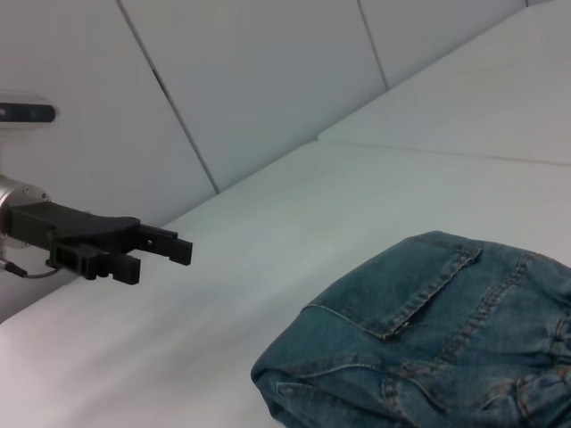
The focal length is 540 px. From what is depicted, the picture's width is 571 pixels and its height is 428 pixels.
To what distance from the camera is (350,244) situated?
575 millimetres

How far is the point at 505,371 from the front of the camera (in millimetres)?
319

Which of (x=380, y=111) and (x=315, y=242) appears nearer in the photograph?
(x=315, y=242)

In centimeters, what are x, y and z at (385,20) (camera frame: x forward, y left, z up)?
(99.7, -17.3, 35.8)

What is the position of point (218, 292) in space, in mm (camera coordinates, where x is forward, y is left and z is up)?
(608, 83, -86)

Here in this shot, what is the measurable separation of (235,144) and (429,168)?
38.4cm

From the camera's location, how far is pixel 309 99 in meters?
0.973

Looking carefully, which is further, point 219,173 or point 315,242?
point 219,173

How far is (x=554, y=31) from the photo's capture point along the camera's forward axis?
3.055 ft

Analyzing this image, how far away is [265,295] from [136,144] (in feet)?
1.386

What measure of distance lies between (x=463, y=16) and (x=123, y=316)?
857 mm

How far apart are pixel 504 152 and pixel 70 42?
0.606 m

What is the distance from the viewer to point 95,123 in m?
0.824

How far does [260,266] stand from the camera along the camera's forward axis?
24.38 inches

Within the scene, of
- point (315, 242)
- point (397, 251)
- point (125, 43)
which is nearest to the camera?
point (397, 251)

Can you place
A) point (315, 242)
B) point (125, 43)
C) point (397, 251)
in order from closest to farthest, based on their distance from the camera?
point (397, 251) → point (315, 242) → point (125, 43)

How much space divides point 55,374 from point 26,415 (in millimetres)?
56

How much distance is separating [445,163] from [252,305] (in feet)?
0.964

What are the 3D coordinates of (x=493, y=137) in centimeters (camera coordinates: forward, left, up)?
(66.0, -24.5, 9.4)

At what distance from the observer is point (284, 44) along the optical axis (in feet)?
3.028

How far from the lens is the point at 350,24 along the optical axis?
3.174 ft

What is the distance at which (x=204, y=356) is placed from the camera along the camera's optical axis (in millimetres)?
502

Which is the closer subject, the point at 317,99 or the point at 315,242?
the point at 315,242
